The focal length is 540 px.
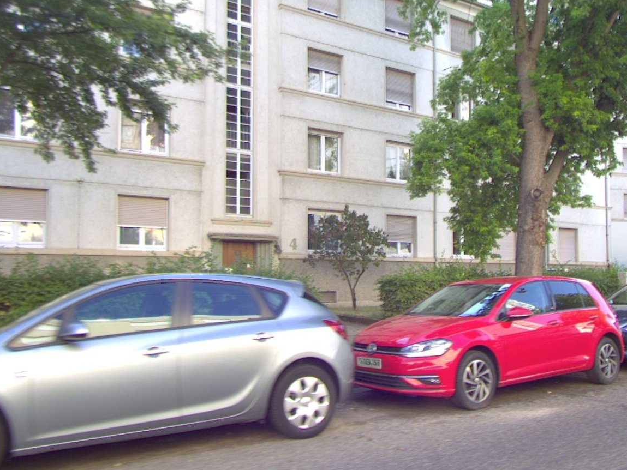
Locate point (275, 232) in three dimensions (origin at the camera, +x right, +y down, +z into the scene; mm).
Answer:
(-1399, -96, 19799)

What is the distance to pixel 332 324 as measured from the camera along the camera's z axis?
512 cm

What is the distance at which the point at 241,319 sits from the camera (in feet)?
15.6

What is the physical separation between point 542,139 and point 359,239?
618 centimetres

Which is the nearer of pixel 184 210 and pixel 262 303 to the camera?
pixel 262 303

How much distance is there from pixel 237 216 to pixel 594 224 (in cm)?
2079

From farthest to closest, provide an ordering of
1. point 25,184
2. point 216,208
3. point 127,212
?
point 216,208, point 127,212, point 25,184

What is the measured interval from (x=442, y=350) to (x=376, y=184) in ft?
54.9

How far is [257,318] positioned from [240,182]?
17.9m

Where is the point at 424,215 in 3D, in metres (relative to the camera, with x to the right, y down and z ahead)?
(4.83, -0.81, 23.29)

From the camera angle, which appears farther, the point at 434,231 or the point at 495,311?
the point at 434,231

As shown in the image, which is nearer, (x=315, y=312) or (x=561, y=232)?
(x=315, y=312)

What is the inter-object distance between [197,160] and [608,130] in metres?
12.5

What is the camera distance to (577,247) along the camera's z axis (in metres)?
28.5

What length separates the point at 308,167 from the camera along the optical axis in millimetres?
20804

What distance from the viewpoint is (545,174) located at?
47.2ft

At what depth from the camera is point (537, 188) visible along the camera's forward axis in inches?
543

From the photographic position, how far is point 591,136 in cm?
1388

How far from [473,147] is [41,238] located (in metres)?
12.7

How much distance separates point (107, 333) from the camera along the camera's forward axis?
13.9 ft

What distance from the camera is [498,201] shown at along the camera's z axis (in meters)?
16.4

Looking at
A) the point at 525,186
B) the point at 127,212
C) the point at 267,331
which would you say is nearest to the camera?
the point at 267,331

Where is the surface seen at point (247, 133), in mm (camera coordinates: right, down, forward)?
(-2449, -3629, 20154)
